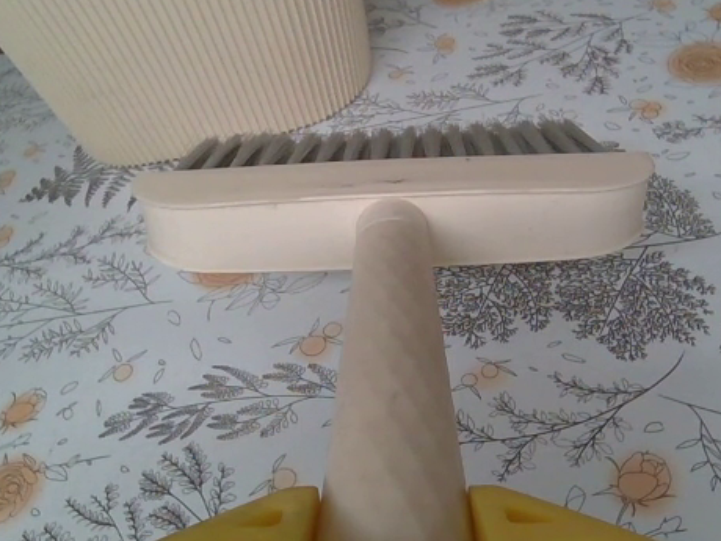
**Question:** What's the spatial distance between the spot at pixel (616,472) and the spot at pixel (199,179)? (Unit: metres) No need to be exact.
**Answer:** ~0.17 metres.

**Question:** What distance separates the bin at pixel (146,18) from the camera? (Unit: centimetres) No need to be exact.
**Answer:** ~30 centimetres.

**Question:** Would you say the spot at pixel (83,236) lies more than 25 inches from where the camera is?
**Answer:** No.

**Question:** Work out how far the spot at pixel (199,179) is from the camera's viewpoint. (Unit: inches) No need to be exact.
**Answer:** ~7 inches.

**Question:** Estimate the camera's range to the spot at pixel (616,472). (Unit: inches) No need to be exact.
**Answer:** ~8 inches.

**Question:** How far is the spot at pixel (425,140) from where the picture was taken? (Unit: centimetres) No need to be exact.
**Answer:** ~21 centimetres.

